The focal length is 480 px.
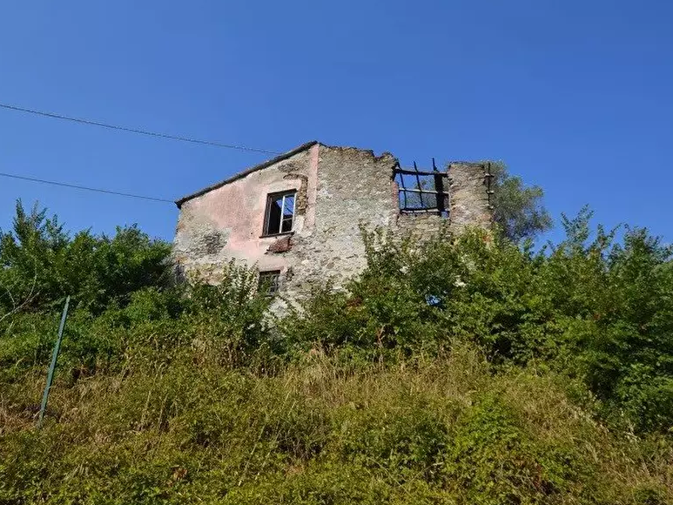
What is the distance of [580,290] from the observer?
7034 millimetres

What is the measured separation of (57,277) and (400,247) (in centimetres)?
830

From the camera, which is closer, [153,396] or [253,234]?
[153,396]

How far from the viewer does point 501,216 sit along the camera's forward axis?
932 inches

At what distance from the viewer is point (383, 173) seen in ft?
44.9

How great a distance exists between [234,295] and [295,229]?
11.4ft

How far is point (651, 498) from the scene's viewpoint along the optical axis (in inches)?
172

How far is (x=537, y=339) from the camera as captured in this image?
741 centimetres

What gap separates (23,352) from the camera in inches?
311

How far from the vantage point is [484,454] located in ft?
15.0

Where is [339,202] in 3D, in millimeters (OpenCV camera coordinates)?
(98, -1428, 13606)

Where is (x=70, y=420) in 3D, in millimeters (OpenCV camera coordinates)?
(-3223, 2032, 5831)

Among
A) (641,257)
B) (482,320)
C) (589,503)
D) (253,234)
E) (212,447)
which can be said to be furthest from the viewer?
(253,234)

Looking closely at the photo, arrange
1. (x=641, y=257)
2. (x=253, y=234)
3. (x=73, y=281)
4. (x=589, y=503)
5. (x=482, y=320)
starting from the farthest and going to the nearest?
(x=253, y=234) > (x=73, y=281) > (x=482, y=320) > (x=641, y=257) > (x=589, y=503)

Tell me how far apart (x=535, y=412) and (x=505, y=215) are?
1981 cm

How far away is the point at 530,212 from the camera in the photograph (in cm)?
2406

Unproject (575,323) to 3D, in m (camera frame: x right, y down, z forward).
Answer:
(3.27, 0.97, 6.56)

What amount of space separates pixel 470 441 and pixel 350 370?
115 inches

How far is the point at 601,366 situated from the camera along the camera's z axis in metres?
6.06

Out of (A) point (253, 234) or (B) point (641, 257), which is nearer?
(B) point (641, 257)

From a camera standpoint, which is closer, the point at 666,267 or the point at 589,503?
the point at 589,503

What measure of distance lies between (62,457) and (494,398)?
448cm

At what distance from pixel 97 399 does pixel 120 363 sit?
1.36m
